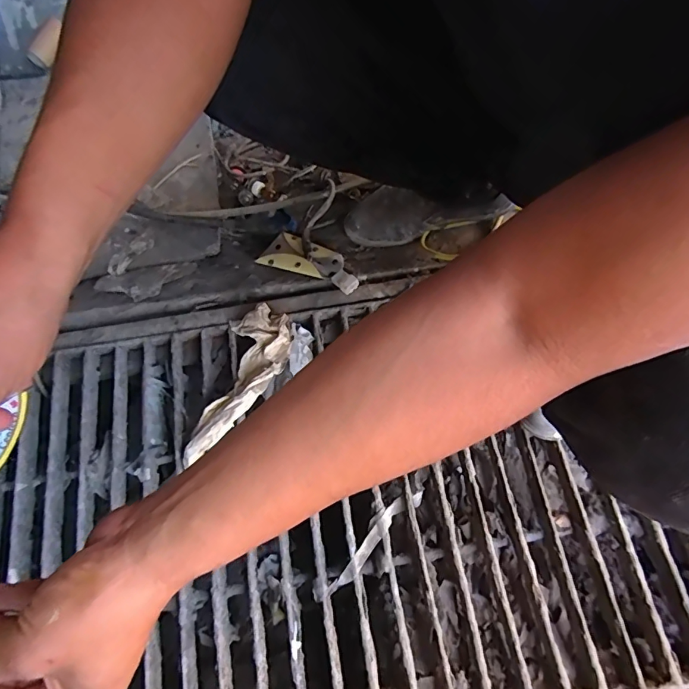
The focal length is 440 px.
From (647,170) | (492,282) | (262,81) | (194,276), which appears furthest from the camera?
(194,276)

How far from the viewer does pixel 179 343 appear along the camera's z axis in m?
0.657

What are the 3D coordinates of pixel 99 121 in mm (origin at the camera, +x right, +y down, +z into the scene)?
(-146, -133, 264)

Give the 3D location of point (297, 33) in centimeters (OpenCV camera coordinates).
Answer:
(-4.1, -26.7, 38.1)

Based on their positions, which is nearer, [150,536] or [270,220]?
[150,536]

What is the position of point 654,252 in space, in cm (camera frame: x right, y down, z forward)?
(11.7, -3.5, 16.8)

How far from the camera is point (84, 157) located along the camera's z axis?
10.38 inches

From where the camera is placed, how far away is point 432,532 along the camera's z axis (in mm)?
573

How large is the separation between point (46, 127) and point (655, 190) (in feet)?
1.016

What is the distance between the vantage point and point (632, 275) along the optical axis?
0.176 metres

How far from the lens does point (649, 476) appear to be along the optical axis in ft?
0.694

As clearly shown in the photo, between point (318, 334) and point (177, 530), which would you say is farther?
point (318, 334)

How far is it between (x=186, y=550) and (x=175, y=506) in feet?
0.081

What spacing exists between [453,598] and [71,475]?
0.530 metres

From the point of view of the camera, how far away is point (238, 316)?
0.665m

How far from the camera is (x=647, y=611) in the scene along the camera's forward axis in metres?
0.521

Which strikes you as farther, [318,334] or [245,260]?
[245,260]

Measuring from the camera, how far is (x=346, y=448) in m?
0.238

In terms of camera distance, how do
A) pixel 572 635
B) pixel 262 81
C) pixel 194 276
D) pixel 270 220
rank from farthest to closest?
pixel 270 220
pixel 194 276
pixel 572 635
pixel 262 81

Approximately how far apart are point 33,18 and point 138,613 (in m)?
1.140

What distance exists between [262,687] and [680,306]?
565 millimetres

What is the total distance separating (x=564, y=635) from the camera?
1.803 feet

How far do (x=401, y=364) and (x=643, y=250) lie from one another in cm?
11.6
